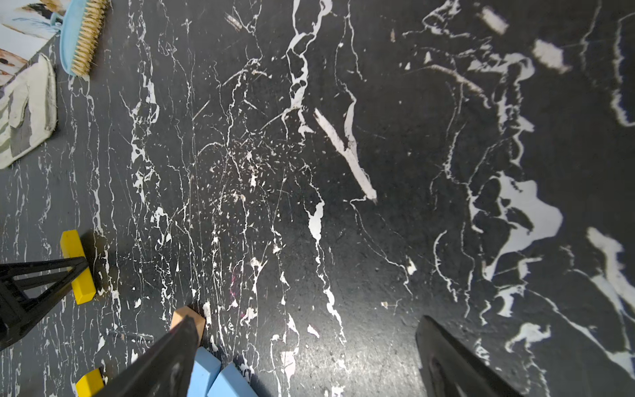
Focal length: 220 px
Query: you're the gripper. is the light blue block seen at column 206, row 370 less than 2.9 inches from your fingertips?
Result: No
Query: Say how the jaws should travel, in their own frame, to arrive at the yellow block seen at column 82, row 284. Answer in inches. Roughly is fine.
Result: Shift 11 inches left, 5 inches down and 6 inches forward.
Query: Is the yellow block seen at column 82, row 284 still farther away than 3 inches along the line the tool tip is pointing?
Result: Yes
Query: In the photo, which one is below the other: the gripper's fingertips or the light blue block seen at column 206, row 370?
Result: The light blue block seen at column 206, row 370 appears below the gripper's fingertips in the photo.
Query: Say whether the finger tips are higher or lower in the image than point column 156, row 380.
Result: The finger tips are higher in the image.
